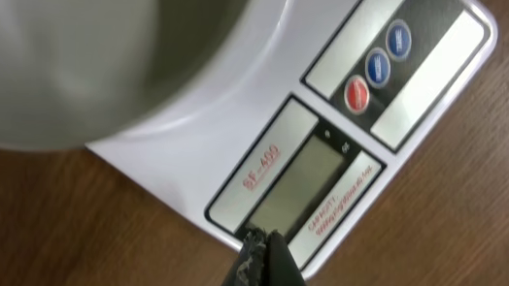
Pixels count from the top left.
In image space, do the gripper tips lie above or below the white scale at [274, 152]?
Below
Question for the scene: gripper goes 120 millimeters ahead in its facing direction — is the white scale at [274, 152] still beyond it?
No
